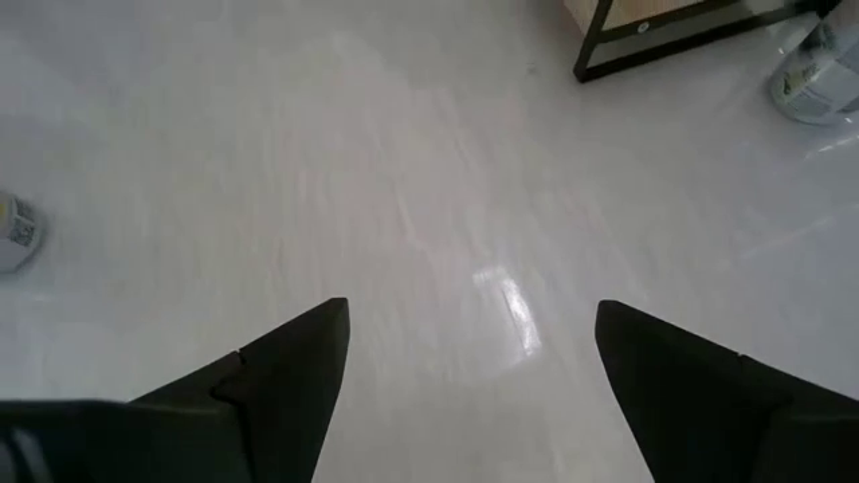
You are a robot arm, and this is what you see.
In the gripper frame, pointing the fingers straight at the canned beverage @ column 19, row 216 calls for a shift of 27.1 cm left and 2.3 cm down.
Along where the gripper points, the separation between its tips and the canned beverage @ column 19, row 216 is 16.1 cm.
